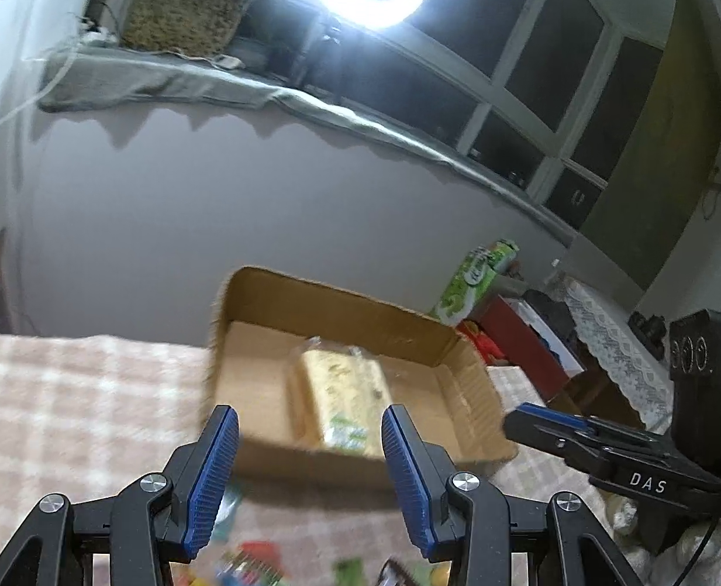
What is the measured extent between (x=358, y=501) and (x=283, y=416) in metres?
0.09

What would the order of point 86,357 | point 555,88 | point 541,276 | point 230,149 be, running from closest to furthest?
point 86,357
point 230,149
point 541,276
point 555,88

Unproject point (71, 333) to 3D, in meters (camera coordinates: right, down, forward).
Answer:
(-0.646, 0.079, 0.616)

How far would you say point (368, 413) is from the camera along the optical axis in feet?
0.88

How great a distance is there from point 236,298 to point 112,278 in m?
0.48

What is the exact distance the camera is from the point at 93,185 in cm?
48.4

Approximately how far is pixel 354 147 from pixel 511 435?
23.97 inches

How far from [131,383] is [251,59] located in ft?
3.54

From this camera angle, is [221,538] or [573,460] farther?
[221,538]

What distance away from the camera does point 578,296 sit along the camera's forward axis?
1.18 meters

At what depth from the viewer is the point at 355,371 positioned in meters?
0.29

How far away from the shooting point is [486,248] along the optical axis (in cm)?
98.7

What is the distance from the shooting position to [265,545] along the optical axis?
0.18m

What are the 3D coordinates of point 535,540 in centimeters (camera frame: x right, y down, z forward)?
(4.5, 5.7, 6.4)

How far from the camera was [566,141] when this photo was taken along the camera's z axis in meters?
1.84

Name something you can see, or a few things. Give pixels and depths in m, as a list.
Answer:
- green wrapper (351, 575): 0.186 m
- open cardboard box (259, 306): 0.327 m

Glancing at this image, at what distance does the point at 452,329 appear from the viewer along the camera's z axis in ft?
1.28

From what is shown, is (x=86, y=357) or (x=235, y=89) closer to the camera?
(x=86, y=357)
